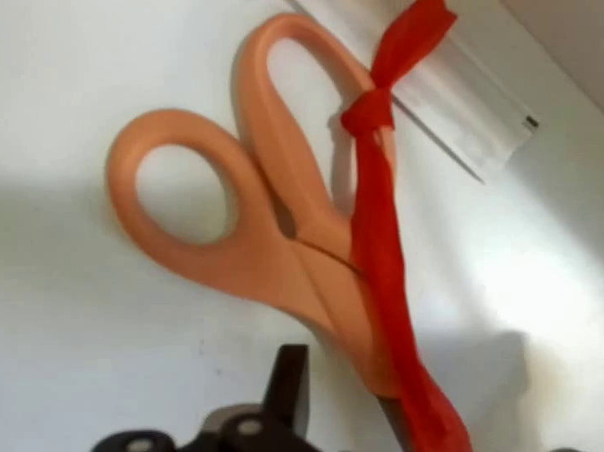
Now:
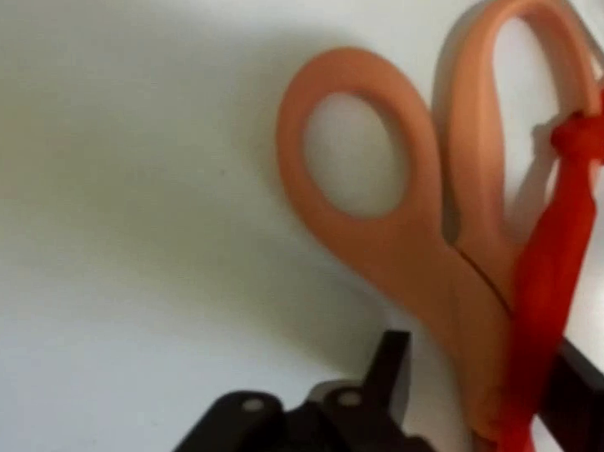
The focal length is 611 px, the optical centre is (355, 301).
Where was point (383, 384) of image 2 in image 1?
on the gripper
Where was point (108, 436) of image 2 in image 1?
out of view
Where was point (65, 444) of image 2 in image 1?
out of view
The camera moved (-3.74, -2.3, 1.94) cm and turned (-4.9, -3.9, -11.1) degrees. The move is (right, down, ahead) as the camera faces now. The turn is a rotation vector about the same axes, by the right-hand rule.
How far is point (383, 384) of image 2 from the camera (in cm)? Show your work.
Same point in image 1: it moves with the camera, so can't triangulate
Depth: about 13.2 cm
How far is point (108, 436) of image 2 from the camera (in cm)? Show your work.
Same point in image 1: out of view, so can't triangulate
Depth: about 16.1 cm
